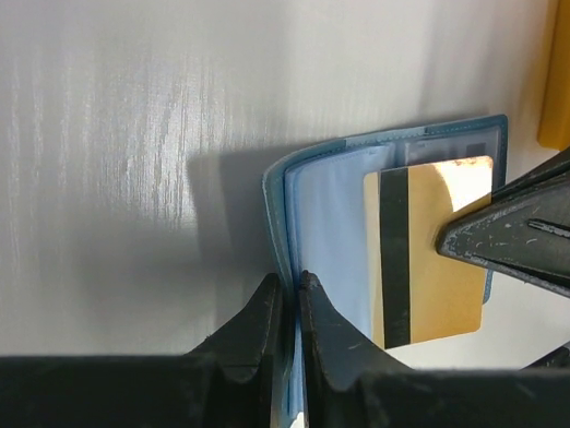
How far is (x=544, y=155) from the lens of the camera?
0.881ft

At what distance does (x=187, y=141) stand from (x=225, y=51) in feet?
0.093

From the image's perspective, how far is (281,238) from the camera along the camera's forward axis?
0.143 metres

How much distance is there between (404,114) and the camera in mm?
179

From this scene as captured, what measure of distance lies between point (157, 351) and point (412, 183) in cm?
11.4

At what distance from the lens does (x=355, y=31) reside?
0.153 metres

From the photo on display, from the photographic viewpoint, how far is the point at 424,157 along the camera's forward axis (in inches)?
7.17

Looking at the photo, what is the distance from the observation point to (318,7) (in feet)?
0.463

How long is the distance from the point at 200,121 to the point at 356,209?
0.070 metres

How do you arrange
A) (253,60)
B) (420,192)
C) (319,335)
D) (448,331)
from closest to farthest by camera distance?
(319,335) → (253,60) → (420,192) → (448,331)

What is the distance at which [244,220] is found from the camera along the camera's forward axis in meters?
0.142

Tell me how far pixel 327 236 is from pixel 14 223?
9.8cm

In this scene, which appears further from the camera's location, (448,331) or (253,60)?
(448,331)

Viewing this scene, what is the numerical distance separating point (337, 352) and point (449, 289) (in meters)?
0.128

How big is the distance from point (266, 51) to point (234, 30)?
0.013m

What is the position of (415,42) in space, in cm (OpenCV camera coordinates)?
(5.3, -6.9, 17.3)

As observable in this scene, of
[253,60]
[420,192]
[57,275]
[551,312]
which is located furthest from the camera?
[551,312]

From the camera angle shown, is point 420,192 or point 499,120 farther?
point 499,120

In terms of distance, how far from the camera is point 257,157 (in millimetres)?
140

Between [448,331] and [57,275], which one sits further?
[448,331]

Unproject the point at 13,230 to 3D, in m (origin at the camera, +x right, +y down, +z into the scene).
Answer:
(-0.065, 0.004, 0.103)

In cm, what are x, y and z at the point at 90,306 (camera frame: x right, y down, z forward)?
(-5.4, 2.6, 11.8)

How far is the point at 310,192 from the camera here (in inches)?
5.89
